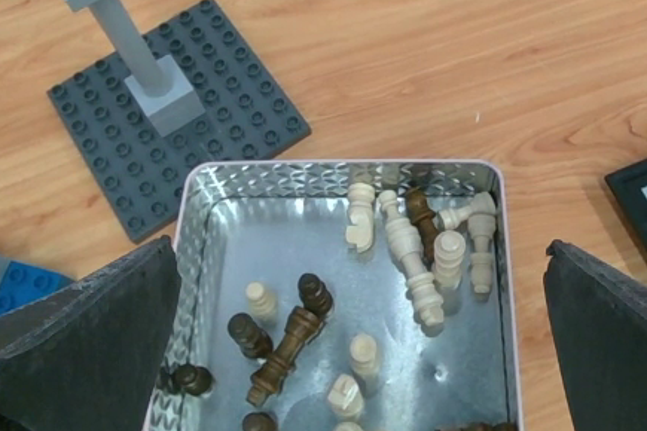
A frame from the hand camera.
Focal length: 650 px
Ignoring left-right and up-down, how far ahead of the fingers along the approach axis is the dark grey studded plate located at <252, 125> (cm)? 20.1 cm from the fingertips.
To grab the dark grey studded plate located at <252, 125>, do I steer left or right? Left, as far as I can tell.
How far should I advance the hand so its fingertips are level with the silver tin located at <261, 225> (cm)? 14.1 cm along the approach axis.
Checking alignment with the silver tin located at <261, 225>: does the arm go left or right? Left!
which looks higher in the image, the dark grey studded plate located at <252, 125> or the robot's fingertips The dark grey studded plate located at <252, 125> is higher in the image.
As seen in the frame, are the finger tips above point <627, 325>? Yes.
